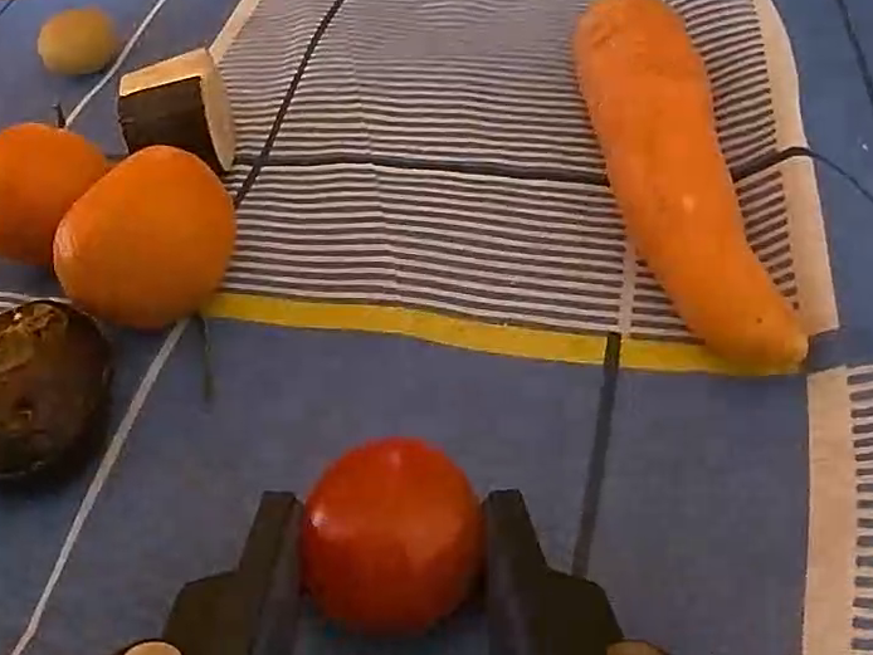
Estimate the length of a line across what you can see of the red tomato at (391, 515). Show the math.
Physical size ~ 3.1 cm
Edges: (391, 436), (391, 635)
Size in pixels = 635 - 436 = 199 px
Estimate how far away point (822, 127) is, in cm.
15.6
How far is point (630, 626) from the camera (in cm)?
11.0
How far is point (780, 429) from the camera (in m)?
0.123
